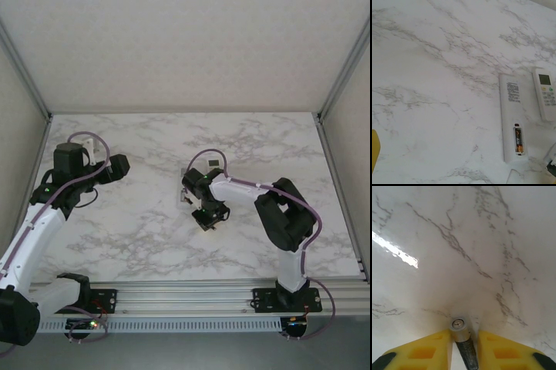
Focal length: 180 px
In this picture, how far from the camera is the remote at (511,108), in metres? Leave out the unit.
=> 0.367
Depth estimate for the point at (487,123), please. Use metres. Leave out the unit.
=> 0.356
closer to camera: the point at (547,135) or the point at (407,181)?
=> point at (407,181)
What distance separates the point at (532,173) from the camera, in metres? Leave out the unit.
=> 0.368
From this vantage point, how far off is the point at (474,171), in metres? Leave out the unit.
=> 0.318
